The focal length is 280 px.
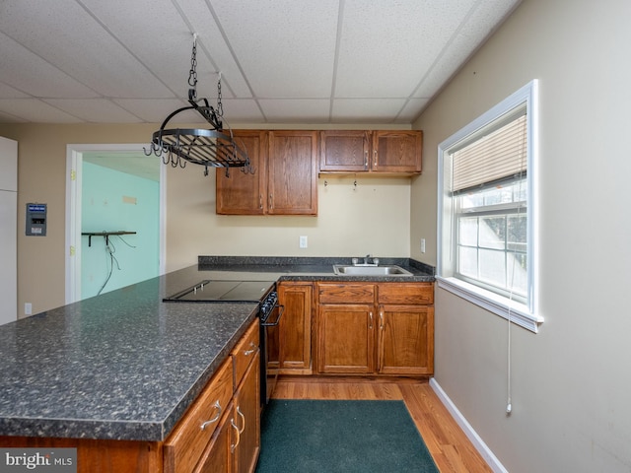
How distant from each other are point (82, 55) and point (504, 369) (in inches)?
119

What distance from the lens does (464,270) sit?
2.03 meters

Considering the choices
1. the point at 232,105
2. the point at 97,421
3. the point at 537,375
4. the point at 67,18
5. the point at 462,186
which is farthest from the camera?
the point at 232,105

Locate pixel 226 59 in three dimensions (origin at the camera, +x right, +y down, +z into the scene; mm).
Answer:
(-566, -1123, 1778)

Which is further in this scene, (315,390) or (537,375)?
(315,390)

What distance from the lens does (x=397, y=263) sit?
9.52 ft

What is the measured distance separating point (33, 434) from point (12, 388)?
0.18 metres

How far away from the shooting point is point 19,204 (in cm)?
285

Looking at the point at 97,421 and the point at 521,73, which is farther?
the point at 521,73

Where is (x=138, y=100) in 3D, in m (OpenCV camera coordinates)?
(-1.48, -1.14, 2.34)

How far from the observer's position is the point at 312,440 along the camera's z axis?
1.73m

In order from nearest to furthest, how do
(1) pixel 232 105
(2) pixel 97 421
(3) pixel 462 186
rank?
(2) pixel 97 421 < (3) pixel 462 186 < (1) pixel 232 105

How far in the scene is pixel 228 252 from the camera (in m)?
2.94

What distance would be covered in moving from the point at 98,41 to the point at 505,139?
235 cm

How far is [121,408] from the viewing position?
1.96 feet

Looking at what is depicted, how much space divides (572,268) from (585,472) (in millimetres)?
719

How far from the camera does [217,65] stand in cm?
184

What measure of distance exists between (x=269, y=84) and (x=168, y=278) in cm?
165

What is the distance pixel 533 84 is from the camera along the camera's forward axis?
3.95 feet

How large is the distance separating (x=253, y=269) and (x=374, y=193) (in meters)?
1.43

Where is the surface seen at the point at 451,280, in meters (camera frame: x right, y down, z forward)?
(0.98, 0.32, 2.03)

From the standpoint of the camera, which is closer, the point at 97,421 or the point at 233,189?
the point at 97,421

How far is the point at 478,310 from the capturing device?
1652 millimetres
